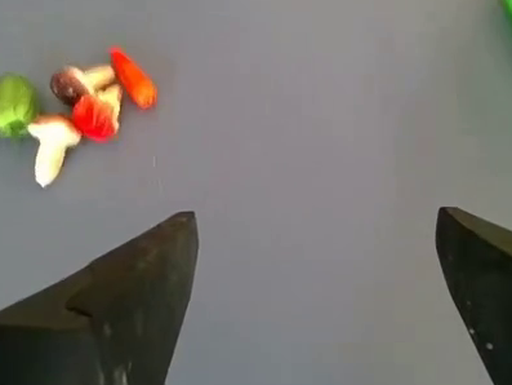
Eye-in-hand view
Query: If the camera were rotated 180 degrees about its viewing axis, would the brown-capped mushroom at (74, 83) appear to the right of the gripper?
Result: yes
Query: If the gripper's lateral error is its position minus the brown-capped mushroom's, with rightward positive in the camera view, is that error positive or negative?
Result: positive
